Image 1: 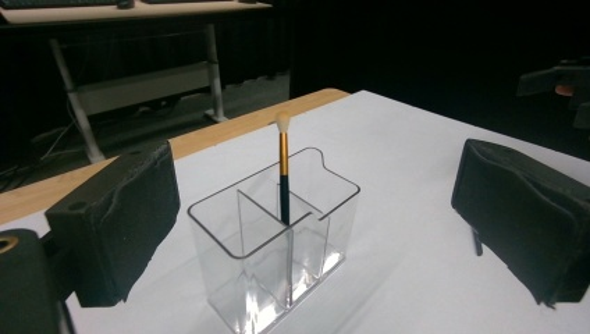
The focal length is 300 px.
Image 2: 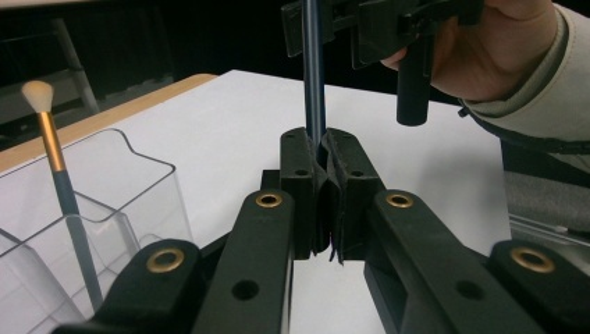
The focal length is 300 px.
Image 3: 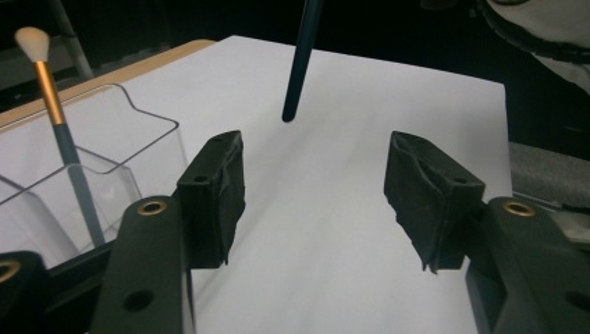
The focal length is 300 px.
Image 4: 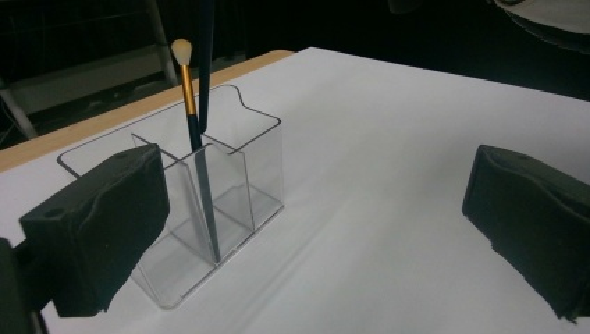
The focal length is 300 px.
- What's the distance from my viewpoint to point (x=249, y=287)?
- 8.4 inches
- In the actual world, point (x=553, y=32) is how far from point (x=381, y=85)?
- 12.0 inches
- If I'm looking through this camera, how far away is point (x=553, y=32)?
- 7.7 inches
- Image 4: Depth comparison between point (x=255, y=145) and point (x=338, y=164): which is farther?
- Point (x=338, y=164)
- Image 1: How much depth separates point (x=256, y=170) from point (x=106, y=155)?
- 49.1 inches
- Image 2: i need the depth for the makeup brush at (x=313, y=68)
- 4.1 inches
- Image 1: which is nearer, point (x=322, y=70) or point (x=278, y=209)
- Point (x=278, y=209)
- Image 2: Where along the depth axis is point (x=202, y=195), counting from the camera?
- 12.1 inches
